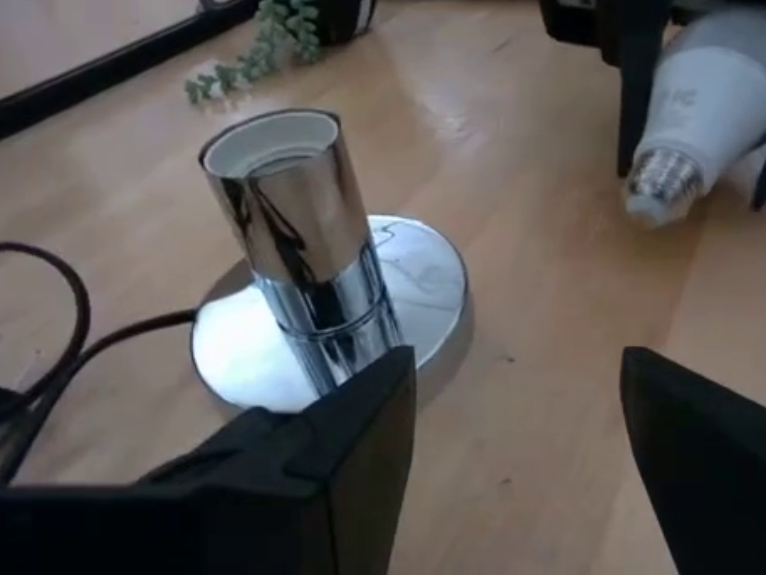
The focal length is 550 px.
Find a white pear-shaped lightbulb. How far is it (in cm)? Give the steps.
Position in the image: (728, 69)
Endpoints: (652, 91), (757, 144)
Size in pixels = sqrt((757 - 652)^2 + (144 - 91)^2) = 118 px
Real size: about 4.3 cm
Depth = focal length * real size / size in pixels = 550 * 4.3 / 118 = 20.0 cm
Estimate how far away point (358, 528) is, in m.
0.07
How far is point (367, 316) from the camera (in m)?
0.17
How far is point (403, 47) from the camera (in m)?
0.43
